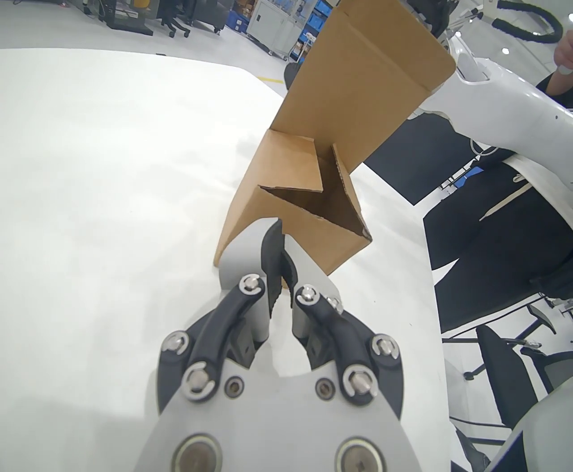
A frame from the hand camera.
What's the z-distance of the surface at (249, 43) from the camera in cm? No need to be exact. -> approx. 443 cm
Work out how far the surface at (103, 75) is from the camera's viewpoint. Report lengths in cm. No need to be exact. -> approx. 24 cm
Identify the one closer to the camera: the surface at (201, 206) or the surface at (310, 322). -> the surface at (310, 322)
Please compare the surface at (442, 136) and the surface at (356, 190) and say which is nearer to the camera. -> the surface at (356, 190)
i need the depth for the surface at (499, 279)
Report lengths in cm. No need to be exact. -> approx. 51 cm
